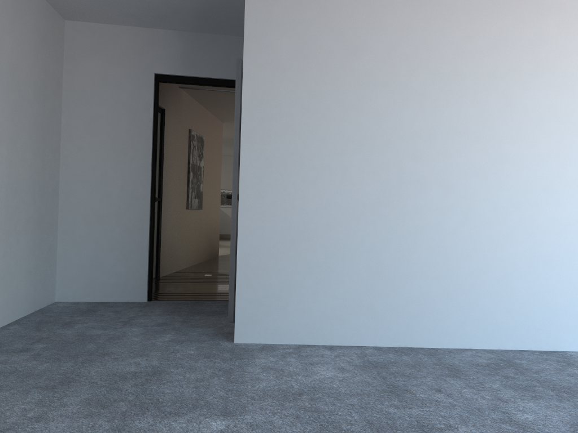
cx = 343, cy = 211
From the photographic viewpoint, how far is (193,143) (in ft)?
24.1

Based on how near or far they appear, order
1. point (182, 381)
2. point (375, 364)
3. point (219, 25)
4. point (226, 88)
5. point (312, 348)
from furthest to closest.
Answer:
point (226, 88), point (219, 25), point (312, 348), point (375, 364), point (182, 381)

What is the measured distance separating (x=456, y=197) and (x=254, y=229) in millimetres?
1337

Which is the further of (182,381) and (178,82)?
(178,82)

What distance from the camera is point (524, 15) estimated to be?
3276 millimetres

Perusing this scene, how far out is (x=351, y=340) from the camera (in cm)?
324

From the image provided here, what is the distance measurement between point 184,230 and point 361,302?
4.56 meters

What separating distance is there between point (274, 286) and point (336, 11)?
72.3 inches

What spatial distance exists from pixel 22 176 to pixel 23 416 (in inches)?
89.8

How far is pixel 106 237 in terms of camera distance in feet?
14.7

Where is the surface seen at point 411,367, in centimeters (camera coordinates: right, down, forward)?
(38, 88, 281)

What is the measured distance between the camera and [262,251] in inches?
127

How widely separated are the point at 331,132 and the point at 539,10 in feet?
5.24

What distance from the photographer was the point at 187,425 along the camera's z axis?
196 centimetres

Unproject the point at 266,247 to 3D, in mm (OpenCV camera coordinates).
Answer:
(-500, 235, 3224)

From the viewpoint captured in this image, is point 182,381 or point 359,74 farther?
point 359,74

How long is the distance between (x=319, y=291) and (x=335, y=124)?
109cm

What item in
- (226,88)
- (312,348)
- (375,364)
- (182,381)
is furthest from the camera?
(226,88)

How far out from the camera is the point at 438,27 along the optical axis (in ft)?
10.7

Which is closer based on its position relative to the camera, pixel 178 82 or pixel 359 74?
pixel 359 74

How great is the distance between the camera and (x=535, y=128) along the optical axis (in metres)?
3.27

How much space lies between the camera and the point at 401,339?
3.24 m

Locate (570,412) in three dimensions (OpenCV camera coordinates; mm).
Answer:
(1016, 902, 2227)
